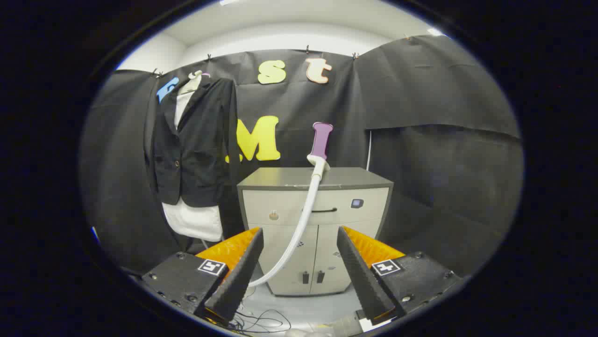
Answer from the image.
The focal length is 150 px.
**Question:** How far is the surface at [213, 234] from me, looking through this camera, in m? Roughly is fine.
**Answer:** Somewhere near 0.49 meters.

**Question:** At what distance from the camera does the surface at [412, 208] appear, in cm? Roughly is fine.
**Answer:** Around 61 centimeters.

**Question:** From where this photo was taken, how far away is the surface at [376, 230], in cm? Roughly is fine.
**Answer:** Around 50 centimeters.

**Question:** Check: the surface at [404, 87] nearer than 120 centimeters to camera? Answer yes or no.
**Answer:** yes

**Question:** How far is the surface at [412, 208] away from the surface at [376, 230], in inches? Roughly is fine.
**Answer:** approx 12 inches

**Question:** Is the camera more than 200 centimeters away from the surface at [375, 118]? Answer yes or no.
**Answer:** no

